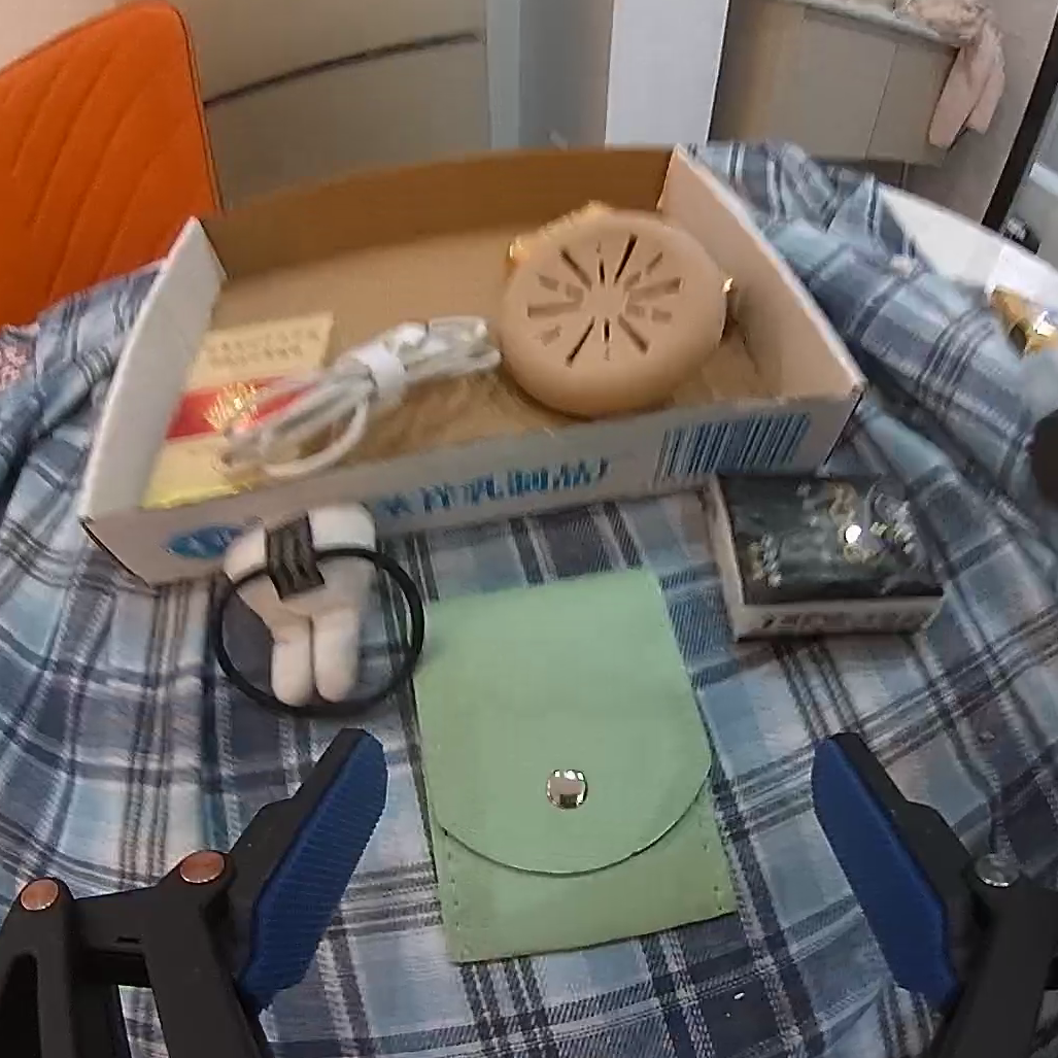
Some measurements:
To be in the horizontal centre of the wrist-camera image, the blue plaid shirt seen at (72, 723) would need to be nudged to the right.
If the robot picked up the box seen at (410, 244), it would carry it to the blue plaid shirt seen at (72, 723) by moving it to the left in the frame.
Left/right direction to push the green pouch to the blue plaid shirt seen at (72, 723): left.
In terms of distance from the viewer, the box seen at (410, 244) is, compared with the green pouch, farther.
